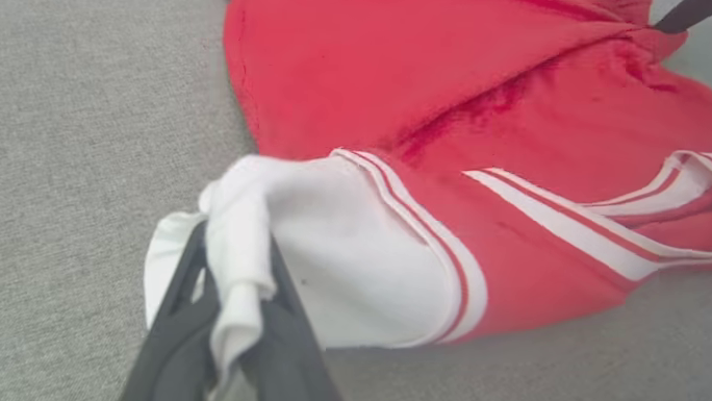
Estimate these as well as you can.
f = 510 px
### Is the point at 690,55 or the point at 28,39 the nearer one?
The closer one is the point at 28,39.

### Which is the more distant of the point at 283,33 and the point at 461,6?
That's the point at 461,6.

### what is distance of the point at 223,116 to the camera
Roughly 25.7 centimetres.

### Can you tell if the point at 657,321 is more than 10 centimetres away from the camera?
Yep

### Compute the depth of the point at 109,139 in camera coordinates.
Approximately 22.9 centimetres.

